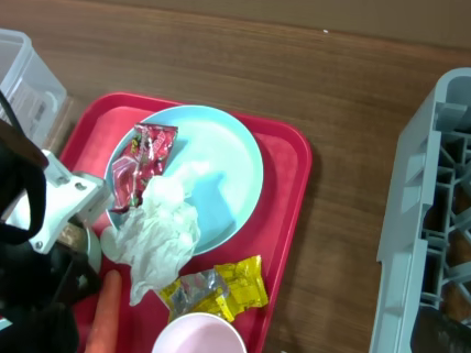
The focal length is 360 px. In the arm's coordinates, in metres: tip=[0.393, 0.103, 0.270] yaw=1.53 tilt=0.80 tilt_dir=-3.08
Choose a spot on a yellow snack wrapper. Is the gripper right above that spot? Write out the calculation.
Yellow snack wrapper: at (223, 290)
Where the gripper would land: (271, 327)
Gap right in the picture ~ -0.041 m
Gap up in the picture ~ 0.031 m
Picture right, in the arm's axes = (cos(yaw), sin(yaw)) = (cos(1.53), sin(1.53)) = (0.041, 0.999)
Picture up, in the arm's axes = (-sin(yaw), cos(yaw)) = (-0.999, 0.041)
Move = gap right * picture right + gap up * picture up = -0.041 * (0.041, 0.999) + 0.031 * (-0.999, 0.041) = (-0.033, -0.040) m
Target = tip + move = (0.393, 0.103) + (-0.033, -0.040) = (0.360, 0.063) m
Length of the move = sqrt((-0.033)**2 + (-0.040)**2) = 0.052 m
Lined up (within 0.02 m)? 0.052 >= 0.02, so no
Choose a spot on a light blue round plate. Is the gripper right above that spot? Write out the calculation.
Light blue round plate: at (216, 141)
Where the gripper would land: (271, 327)
Gap right in the picture ~ -0.062 m
Gap up in the picture ~ 0.208 m
Picture right, in the arm's axes = (cos(yaw), sin(yaw)) = (cos(1.53), sin(1.53)) = (0.041, 0.999)
Picture up, in the arm's axes = (-sin(yaw), cos(yaw)) = (-0.999, 0.041)
Move = gap right * picture right + gap up * picture up = -0.062 * (0.041, 0.999) + 0.208 * (-0.999, 0.041) = (-0.210, -0.053) m
Target = tip + move = (0.393, 0.103) + (-0.210, -0.053) = (0.183, 0.050) m
Length of the move = sqrt((-0.210)**2 + (-0.053)**2) = 0.217 m
Lined up (within 0.02 m)? 0.217 >= 0.02, so no
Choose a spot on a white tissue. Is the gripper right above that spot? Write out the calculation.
White tissue: at (157, 232)
Where the gripper would land: (271, 327)
Gap right in the picture ~ -0.109 m
Gap up in the picture ~ 0.088 m
Picture right, in the arm's axes = (cos(yaw), sin(yaw)) = (cos(1.53), sin(1.53)) = (0.041, 0.999)
Picture up, in the arm's axes = (-sin(yaw), cos(yaw)) = (-0.999, 0.041)
Move = gap right * picture right + gap up * picture up = -0.109 * (0.041, 0.999) + 0.088 * (-0.999, 0.041) = (-0.092, -0.105) m
Target = tip + move = (0.393, 0.103) + (-0.092, -0.105) = (0.301, -0.002) m
Length of the move = sqrt((-0.092)**2 + (-0.105)**2) = 0.140 m
Lined up (within 0.02 m)? 0.140 >= 0.02, so no
